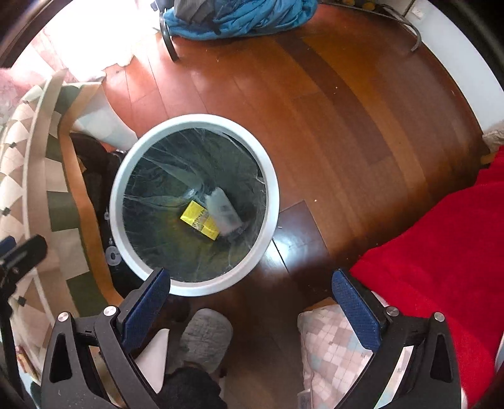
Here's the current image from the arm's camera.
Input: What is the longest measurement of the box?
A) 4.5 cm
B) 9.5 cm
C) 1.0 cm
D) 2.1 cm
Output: B)
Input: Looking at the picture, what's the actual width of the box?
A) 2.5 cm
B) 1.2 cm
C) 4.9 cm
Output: C)
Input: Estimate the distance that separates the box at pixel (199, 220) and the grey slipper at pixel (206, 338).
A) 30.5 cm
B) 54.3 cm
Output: A)
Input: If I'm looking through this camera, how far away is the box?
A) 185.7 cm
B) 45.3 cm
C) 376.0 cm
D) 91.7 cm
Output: B)
